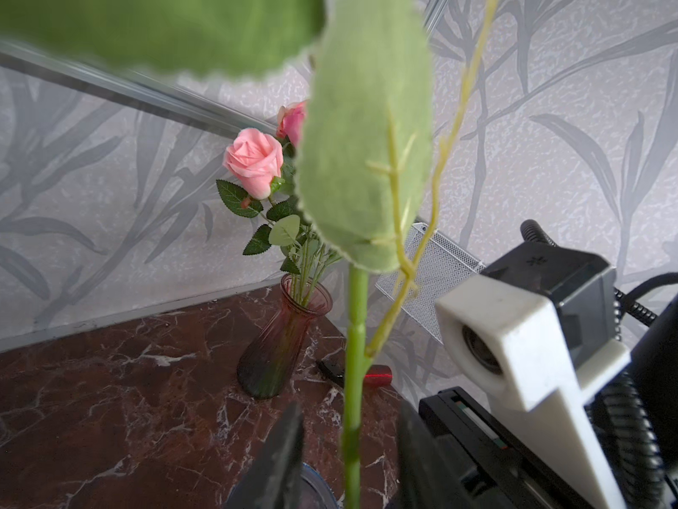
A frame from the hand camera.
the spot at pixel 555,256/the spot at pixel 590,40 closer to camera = The spot at pixel 555,256.
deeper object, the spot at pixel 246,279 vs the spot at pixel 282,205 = The spot at pixel 246,279.
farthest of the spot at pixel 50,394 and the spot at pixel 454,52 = The spot at pixel 454,52.
